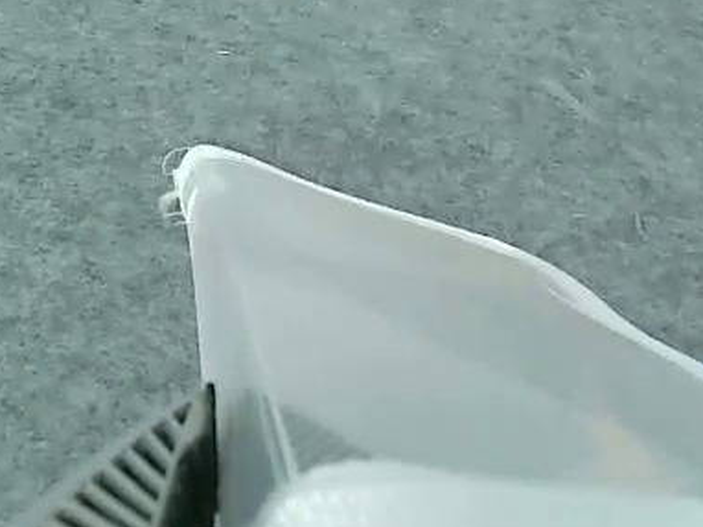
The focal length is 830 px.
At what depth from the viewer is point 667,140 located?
35.3cm

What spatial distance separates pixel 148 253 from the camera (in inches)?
10.78

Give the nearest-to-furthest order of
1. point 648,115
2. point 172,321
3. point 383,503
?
point 383,503 < point 172,321 < point 648,115

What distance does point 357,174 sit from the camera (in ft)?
1.023

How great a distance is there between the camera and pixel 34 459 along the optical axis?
0.763 ft

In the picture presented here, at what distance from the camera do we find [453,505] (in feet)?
0.331

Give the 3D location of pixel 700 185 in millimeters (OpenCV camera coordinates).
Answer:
(139, -31, 343)

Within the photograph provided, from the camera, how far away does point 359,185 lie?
0.310m

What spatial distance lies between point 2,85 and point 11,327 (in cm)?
10.3

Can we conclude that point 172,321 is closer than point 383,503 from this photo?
No

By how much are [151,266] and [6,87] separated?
0.316 feet

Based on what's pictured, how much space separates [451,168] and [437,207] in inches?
0.77

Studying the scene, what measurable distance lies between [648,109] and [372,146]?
0.410 ft

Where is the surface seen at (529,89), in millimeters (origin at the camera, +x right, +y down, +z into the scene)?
(73, -72, 353)

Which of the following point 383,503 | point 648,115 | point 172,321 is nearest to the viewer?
point 383,503

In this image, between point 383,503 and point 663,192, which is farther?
point 663,192

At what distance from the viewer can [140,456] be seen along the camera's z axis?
0.115 meters

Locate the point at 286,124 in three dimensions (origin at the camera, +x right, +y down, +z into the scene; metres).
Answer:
(-0.025, -0.053, 0.317)

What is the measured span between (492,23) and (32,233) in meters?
0.213

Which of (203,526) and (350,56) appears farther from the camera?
(350,56)

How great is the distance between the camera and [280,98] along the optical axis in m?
0.323

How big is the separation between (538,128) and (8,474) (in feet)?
0.774

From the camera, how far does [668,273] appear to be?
1.048 ft
